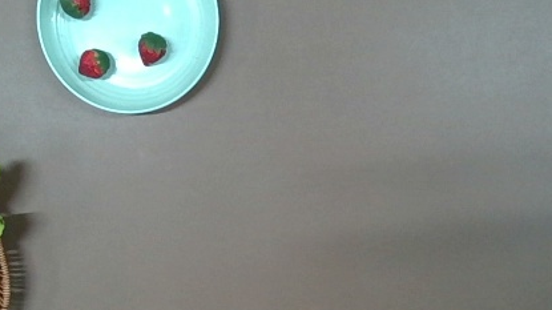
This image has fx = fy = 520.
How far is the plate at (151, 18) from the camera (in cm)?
56.6
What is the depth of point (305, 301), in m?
0.63
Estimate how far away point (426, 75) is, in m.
0.59
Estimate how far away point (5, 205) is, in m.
0.61
